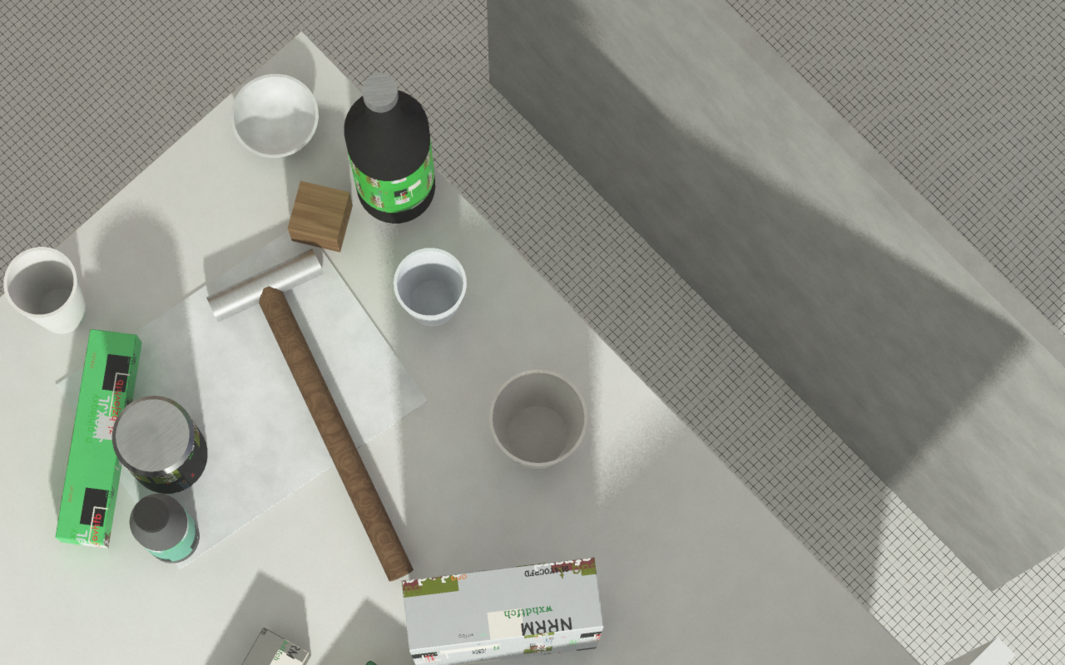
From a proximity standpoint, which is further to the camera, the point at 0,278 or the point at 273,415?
the point at 0,278

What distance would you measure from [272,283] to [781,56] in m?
1.057

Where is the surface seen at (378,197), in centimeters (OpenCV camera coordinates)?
(-14.2, -12.5, 233.8)

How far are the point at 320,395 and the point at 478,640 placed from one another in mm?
337

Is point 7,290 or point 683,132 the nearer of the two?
point 7,290

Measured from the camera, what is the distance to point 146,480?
2286mm

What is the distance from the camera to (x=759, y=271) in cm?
283.6

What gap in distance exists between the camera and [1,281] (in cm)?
315.3

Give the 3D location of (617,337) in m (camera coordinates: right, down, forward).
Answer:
(0.106, 0.006, 3.143)

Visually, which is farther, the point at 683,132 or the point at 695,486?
the point at 683,132

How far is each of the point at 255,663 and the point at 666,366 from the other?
0.971 m

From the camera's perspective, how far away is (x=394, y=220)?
2414 mm

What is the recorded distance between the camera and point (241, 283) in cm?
238.4

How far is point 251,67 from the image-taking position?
3.215 m

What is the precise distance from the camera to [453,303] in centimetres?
240.4

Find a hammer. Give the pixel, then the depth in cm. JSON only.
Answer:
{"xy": [316, 394], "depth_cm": 236.0}

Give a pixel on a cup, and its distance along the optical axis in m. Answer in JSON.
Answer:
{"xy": [430, 285], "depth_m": 2.408}

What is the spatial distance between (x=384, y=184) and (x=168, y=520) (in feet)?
1.178

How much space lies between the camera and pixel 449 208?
7.967 feet
